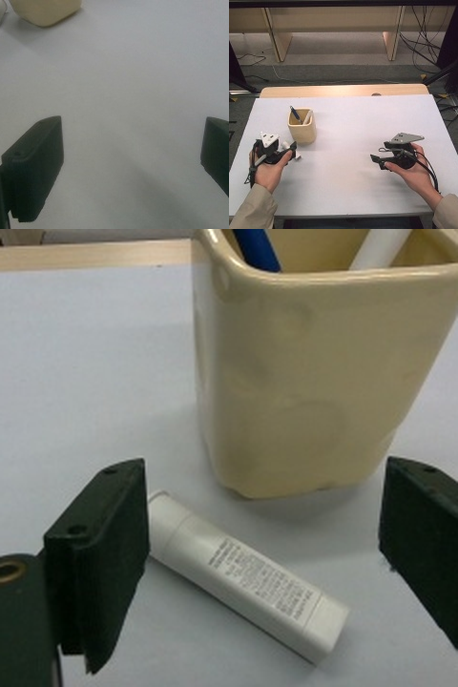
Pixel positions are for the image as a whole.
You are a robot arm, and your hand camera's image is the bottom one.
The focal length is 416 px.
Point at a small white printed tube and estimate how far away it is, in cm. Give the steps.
Pixel: (248, 577)
Edge pixels: (223, 602), (254, 552)
Size in the image = sqrt((254 - 223)^2 + (602 - 552)^2) = 59 px
Real size ≈ 2.2 cm
Distance from the camera = focal length * real size / size in the image = 416 * 2.2 / 59 = 15.5 cm
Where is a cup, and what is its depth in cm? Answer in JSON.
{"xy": [315, 373], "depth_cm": 13.5}
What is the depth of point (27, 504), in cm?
19.3
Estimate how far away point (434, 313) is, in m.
0.128
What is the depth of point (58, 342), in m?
0.274
